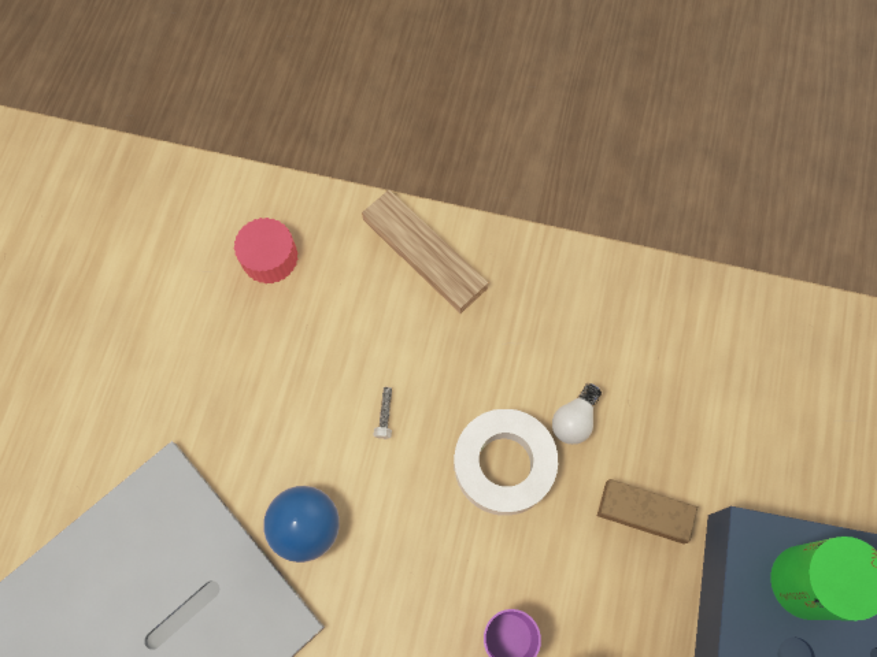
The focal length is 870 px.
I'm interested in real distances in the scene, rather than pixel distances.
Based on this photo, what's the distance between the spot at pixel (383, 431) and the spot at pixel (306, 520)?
Roughly 76mm
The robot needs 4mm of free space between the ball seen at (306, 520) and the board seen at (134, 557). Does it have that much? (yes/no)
Yes
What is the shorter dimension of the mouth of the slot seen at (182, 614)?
Roughly 10mm
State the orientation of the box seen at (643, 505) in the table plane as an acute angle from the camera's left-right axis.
Roughly 18 degrees
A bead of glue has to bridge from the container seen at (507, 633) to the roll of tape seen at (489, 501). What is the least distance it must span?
Roughly 54mm
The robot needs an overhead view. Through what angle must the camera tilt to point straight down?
Roughly 18 degrees
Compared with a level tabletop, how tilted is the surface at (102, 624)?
Roughly 0 degrees
